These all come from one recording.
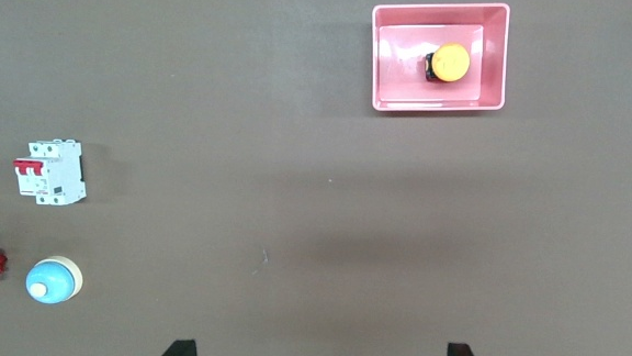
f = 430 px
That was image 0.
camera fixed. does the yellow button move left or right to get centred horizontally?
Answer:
left
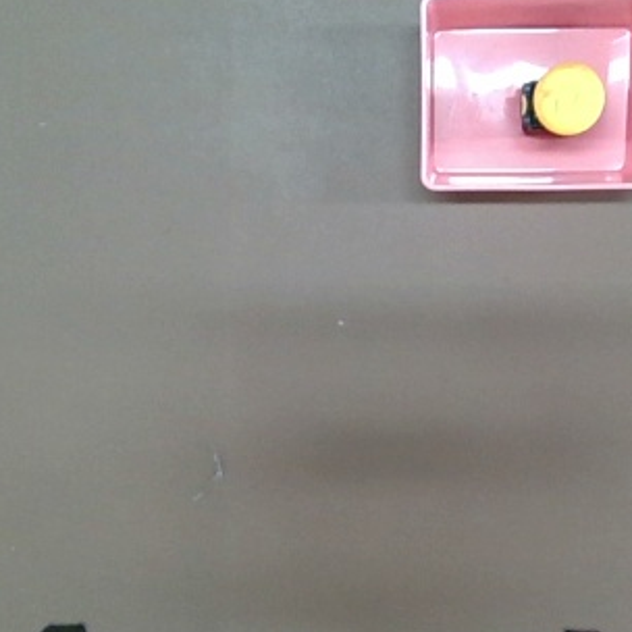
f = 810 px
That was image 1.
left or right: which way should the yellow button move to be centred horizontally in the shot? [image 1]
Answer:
left
